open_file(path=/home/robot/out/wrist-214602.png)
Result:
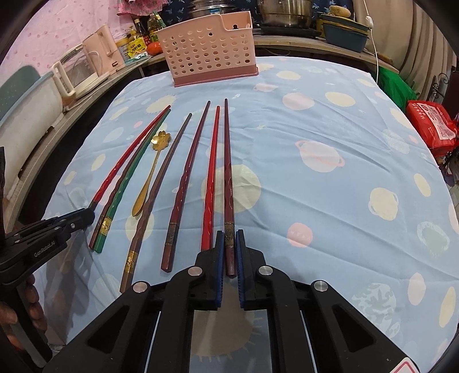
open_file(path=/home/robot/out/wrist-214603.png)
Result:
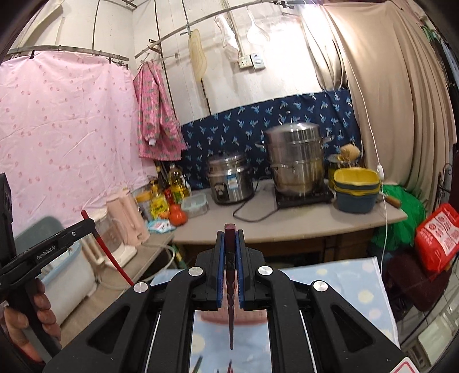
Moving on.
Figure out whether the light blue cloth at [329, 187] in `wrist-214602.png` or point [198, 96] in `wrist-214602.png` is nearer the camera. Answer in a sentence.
Pretty sure it's the light blue cloth at [329, 187] in `wrist-214602.png`.
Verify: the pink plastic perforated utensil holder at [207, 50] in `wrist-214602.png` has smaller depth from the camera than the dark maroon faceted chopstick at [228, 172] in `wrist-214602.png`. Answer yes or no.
no
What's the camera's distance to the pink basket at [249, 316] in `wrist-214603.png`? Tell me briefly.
Depth: 33.9 centimetres.
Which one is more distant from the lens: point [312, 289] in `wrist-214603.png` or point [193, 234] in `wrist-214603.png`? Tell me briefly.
point [193, 234] in `wrist-214603.png`
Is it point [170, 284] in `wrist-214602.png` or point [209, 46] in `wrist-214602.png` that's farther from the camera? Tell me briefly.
Point [209, 46] in `wrist-214602.png`.
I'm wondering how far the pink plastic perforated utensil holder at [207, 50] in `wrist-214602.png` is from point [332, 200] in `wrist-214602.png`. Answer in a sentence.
I'd say 32.8 centimetres.
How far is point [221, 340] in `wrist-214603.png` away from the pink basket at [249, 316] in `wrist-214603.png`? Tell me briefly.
approx 9.7 centimetres
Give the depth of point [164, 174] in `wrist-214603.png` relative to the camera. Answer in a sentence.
Its depth is about 113.3 centimetres.
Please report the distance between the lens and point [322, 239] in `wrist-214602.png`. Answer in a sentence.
It's roughly 11.6 centimetres from the lens.
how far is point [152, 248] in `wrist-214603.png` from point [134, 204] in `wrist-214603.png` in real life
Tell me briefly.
Best guess: 20.1 centimetres.
